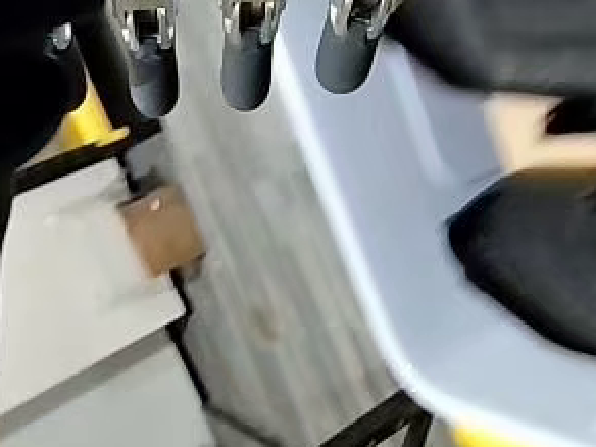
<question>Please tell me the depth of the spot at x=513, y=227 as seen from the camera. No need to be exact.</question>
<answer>About 38 centimetres.</answer>
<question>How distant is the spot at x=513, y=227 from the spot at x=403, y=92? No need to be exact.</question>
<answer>About 10 centimetres.</answer>
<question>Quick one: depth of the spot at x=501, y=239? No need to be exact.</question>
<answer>About 39 centimetres.</answer>
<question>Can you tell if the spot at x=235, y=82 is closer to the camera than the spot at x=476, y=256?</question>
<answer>Yes.</answer>
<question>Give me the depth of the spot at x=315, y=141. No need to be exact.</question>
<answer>About 39 centimetres.</answer>
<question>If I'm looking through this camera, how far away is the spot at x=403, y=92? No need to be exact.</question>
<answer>About 39 centimetres.</answer>
